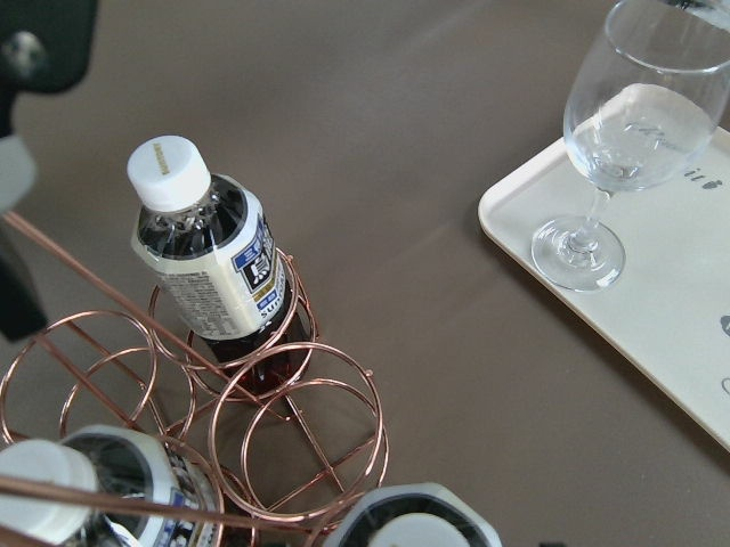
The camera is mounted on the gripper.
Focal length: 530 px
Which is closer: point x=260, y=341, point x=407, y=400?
point x=260, y=341

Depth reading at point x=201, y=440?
37.3 cm

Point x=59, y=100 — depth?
58.0 cm

